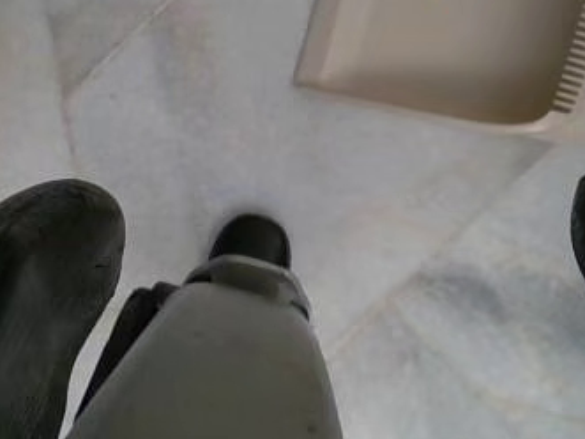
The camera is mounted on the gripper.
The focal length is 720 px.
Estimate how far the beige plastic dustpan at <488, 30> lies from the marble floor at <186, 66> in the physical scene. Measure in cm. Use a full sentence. Measured in 3D, the distance from the marble floor at <186, 66> to the beige plastic dustpan at <488, 30> is 26.4 cm.
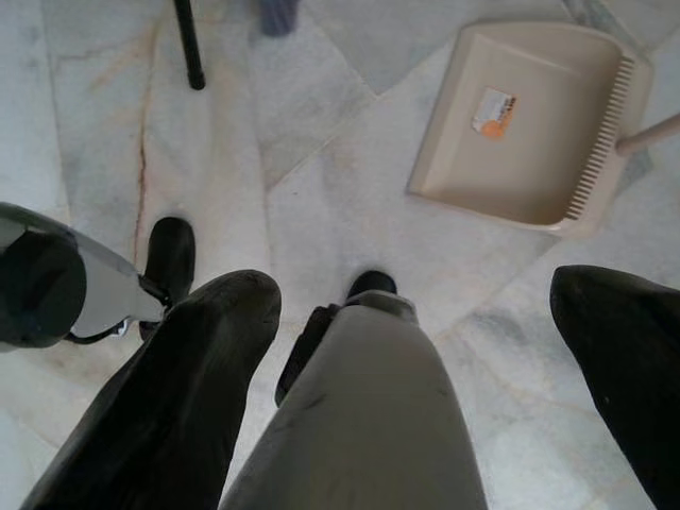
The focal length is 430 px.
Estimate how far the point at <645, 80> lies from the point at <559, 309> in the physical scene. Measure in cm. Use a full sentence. Measured in 3D, the distance from the point at <559, 309> to the point at <645, 80> is 56.1 cm.
